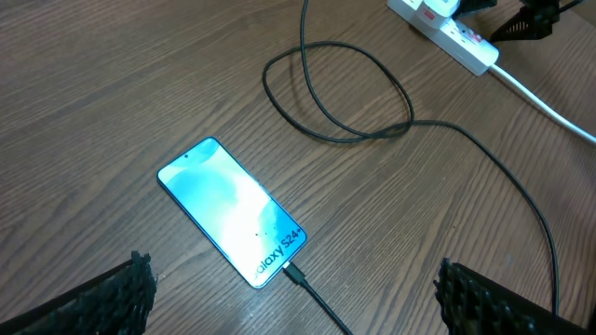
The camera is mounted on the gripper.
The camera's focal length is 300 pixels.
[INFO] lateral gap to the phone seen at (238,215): Left 0.061 m.
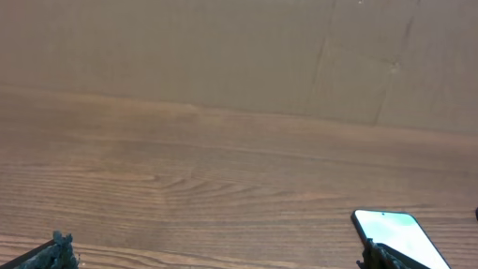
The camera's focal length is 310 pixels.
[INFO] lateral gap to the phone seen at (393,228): Right 0.197 m.
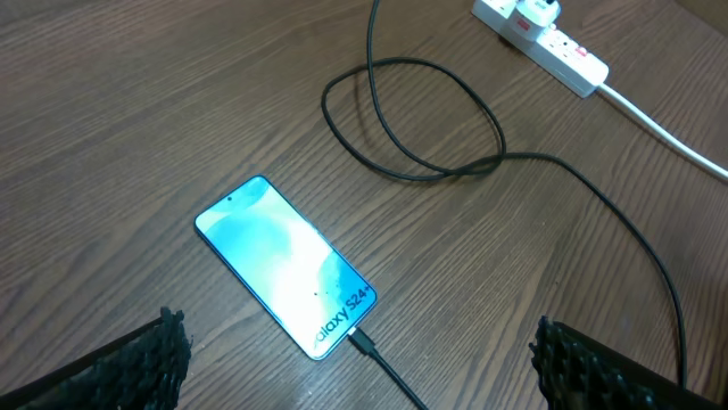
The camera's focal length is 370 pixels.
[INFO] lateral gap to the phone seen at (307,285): Left 0.047 m.
